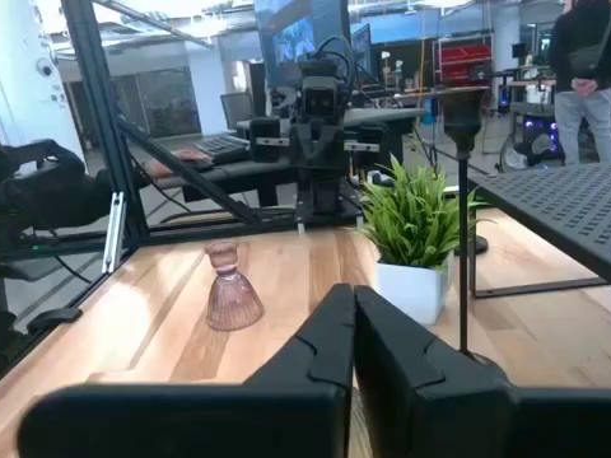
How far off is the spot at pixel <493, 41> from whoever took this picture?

3453 mm

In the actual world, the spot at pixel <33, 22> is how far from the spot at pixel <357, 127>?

3766 mm

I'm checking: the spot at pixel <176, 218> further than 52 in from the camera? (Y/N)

N

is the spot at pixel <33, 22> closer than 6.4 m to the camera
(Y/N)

Y

